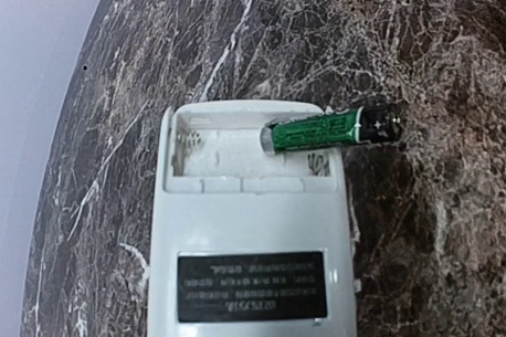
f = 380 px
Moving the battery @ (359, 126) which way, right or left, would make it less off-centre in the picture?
left
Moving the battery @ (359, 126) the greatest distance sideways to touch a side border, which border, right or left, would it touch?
left
